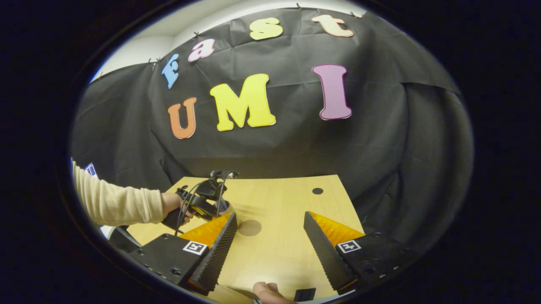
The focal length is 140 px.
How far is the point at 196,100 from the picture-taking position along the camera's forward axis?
724mm

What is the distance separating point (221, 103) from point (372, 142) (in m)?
0.859

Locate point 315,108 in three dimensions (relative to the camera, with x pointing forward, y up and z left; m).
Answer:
(0.551, 0.239, -0.199)

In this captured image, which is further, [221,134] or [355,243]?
[221,134]

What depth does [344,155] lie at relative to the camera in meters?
0.623

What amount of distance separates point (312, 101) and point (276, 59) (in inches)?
12.33

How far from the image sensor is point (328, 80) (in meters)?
0.475

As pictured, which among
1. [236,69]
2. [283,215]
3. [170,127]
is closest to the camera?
[283,215]

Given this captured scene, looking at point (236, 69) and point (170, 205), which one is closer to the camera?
point (170, 205)

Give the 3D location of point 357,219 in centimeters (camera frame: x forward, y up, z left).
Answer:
(37.7, -27.0, -31.9)

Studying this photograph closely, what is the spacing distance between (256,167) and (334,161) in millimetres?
432

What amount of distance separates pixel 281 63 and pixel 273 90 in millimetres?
176

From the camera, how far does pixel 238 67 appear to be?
57.7cm

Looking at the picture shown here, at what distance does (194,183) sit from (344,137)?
0.991 m

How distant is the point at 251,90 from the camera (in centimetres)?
61.0

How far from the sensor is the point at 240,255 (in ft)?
1.043

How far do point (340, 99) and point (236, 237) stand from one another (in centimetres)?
76.2

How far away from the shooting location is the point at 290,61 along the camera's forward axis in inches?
19.77

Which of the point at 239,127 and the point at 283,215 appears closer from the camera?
the point at 283,215

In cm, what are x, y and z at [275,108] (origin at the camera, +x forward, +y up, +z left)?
(61.0, 25.7, -1.9)

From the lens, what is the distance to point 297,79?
52.9 cm

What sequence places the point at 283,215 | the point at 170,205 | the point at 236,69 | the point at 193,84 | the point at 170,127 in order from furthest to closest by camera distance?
the point at 170,127, the point at 193,84, the point at 236,69, the point at 283,215, the point at 170,205

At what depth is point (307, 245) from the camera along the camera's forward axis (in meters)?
0.332
